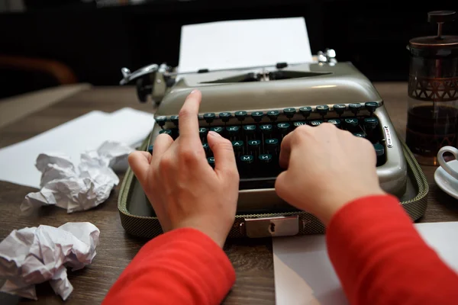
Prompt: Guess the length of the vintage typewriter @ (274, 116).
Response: Roughly 351 mm.

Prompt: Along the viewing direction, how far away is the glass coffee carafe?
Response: The glass coffee carafe sits about 801 mm away.

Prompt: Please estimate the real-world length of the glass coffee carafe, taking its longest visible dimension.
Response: Maybe 193 mm.

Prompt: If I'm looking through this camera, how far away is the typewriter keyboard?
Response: It's roughly 791 mm from the lens.

